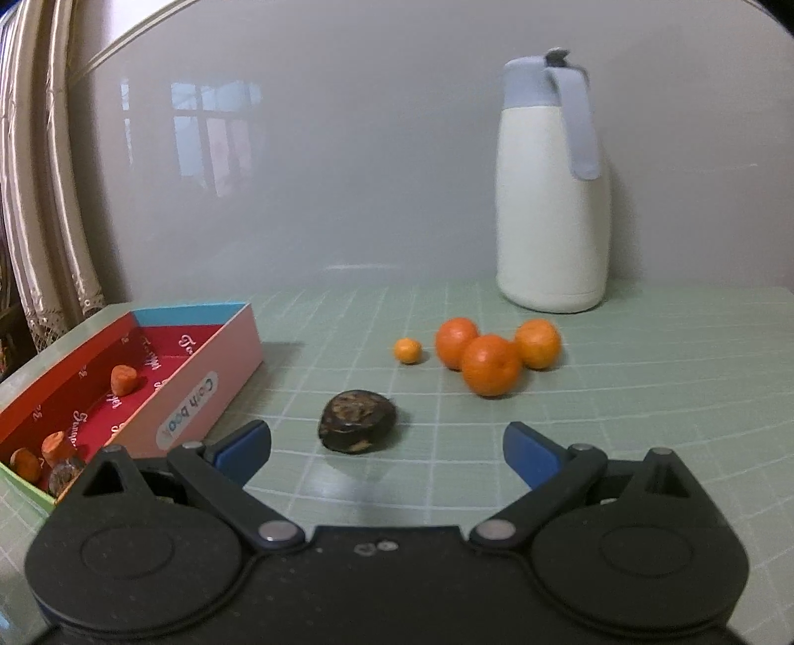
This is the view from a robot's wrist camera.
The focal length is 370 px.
Side to side, the width of the dark wrinkled fruit located at (357, 421) is about 4.2 cm.
Relative to the camera, the dark wrinkled fruit located at (357, 421) sits at a depth of 20.6 cm.
